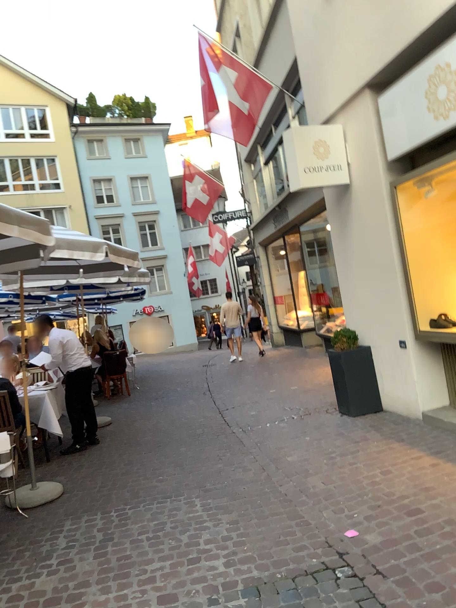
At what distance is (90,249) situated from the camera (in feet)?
12.4

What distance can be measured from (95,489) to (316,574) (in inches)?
91.8

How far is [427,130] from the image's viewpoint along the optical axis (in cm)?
389

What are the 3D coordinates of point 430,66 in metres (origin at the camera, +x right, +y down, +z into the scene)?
(1.52, -1.73, 3.81)

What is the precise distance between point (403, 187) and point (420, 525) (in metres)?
2.92

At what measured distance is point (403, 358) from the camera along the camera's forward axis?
470cm

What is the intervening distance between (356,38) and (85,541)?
4770 millimetres

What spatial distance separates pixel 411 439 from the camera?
4.27 meters

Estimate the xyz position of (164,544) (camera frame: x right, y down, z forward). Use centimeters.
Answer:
(-38, 151, 310)

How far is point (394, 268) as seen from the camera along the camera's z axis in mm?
4613

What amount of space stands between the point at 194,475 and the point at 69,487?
1.13 m

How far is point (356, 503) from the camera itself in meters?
3.27

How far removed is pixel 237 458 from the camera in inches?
179

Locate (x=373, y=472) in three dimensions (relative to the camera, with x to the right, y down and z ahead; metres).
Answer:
(1.07, 1.28, 3.71)

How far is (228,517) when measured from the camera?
3.35 meters

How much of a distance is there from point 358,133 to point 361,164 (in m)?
0.30

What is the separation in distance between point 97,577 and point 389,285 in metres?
3.38

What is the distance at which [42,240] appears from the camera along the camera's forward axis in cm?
250
